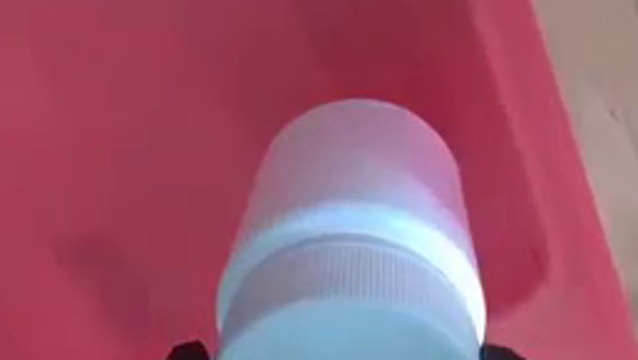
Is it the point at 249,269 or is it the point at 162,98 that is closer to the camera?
the point at 249,269

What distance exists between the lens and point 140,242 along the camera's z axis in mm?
200

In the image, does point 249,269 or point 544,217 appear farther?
point 544,217

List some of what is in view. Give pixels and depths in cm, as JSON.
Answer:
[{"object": "white pill bottle", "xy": [348, 311], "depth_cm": 9.4}]

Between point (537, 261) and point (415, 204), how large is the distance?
0.265ft

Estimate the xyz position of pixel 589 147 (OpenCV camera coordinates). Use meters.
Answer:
(0.057, -0.006, 0.173)

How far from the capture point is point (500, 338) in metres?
0.192

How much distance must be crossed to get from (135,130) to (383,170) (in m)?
0.086

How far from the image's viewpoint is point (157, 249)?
0.656 ft

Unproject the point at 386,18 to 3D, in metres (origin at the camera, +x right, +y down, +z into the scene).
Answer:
(0.014, -0.033, 0.171)

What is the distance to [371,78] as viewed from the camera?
0.176 meters

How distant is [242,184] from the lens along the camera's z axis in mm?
190

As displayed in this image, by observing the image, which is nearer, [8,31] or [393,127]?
[393,127]

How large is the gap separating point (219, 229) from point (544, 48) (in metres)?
0.084

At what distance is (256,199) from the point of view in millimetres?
128

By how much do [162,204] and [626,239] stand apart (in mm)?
107

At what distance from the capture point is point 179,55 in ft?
0.596

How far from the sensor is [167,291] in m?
0.204
